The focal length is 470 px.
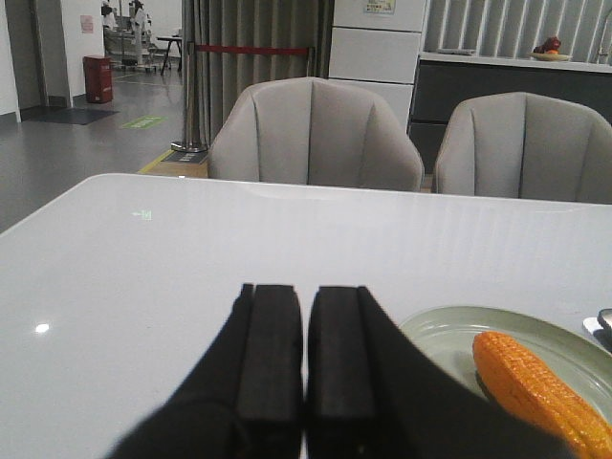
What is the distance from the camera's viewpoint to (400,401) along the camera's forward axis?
68mm

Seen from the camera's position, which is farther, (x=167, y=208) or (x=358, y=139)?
(x=358, y=139)

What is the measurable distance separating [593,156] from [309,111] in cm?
67.6

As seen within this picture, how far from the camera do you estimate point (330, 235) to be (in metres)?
0.669

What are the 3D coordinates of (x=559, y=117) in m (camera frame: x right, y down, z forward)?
(0.612, -0.220, 1.145)

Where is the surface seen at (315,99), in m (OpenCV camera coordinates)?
(0.020, -0.266, 1.154)

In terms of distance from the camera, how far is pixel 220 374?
7.7cm

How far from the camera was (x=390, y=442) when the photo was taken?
66mm

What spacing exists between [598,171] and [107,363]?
111.5cm

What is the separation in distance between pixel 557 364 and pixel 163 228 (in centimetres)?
49.6

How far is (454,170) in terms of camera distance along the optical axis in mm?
1092

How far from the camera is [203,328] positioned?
44.5cm

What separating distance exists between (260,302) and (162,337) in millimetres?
361

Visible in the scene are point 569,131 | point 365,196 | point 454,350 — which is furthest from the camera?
point 569,131

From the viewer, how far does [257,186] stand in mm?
853

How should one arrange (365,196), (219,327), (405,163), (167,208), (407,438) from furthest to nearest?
(405,163) > (365,196) > (167,208) > (219,327) > (407,438)

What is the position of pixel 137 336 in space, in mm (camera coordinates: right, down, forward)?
(-154, 116, 427)

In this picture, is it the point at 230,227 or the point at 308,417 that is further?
the point at 230,227

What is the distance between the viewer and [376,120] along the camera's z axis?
1.114m

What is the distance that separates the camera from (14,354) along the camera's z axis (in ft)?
1.294

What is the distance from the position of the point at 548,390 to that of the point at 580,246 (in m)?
0.437

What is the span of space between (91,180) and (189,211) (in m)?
0.227

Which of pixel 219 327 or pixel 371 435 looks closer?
pixel 371 435
